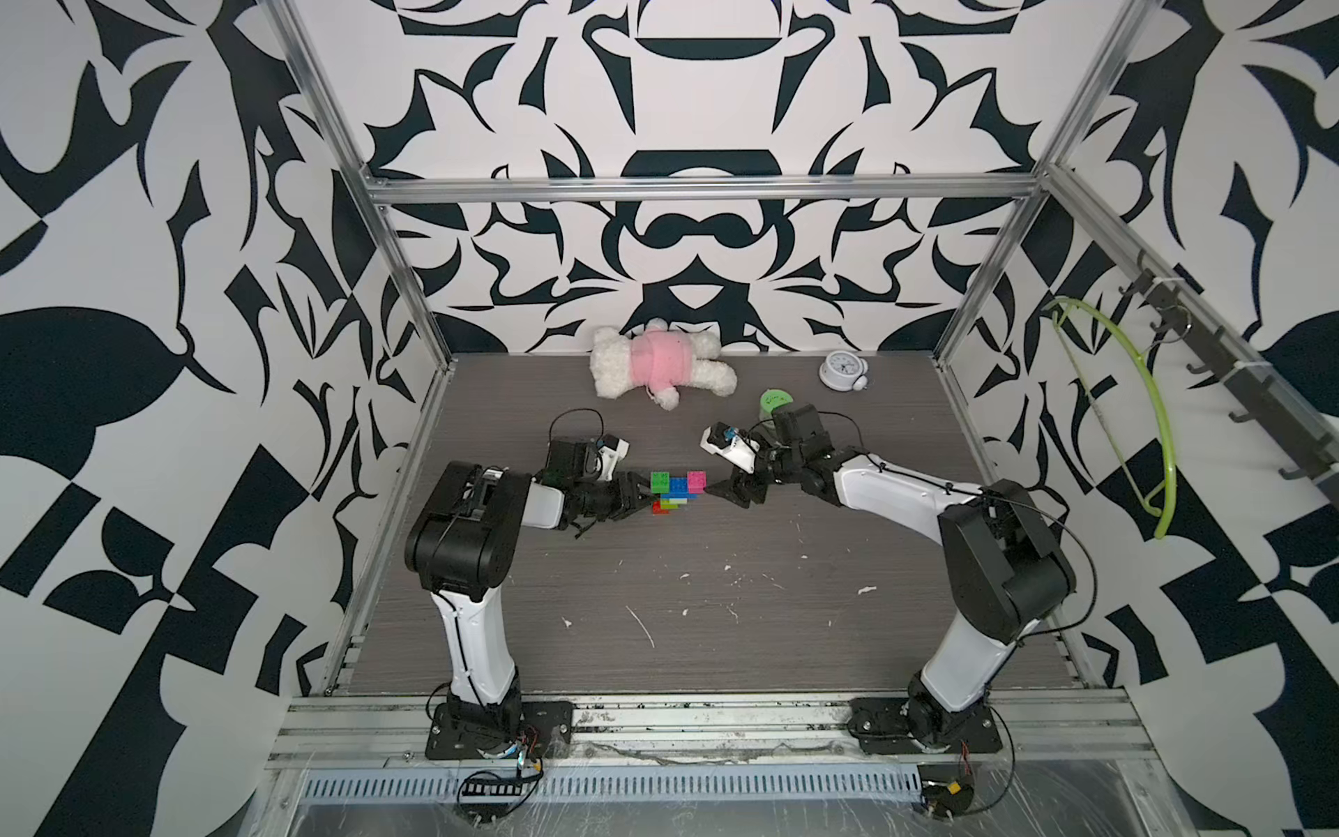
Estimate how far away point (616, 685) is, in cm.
80.1
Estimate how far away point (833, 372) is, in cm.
114.8
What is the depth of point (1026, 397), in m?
1.00
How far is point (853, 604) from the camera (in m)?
0.88
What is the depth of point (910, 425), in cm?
112.6
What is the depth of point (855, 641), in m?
0.84
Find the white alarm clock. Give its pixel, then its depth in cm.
(842, 370), 116.0 cm
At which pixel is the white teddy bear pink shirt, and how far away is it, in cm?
(660, 358), 109.5 cm
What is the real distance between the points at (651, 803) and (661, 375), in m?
0.72
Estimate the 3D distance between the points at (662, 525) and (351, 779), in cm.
56.3
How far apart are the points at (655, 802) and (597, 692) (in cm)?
15.9
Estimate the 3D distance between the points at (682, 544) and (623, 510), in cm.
12.8
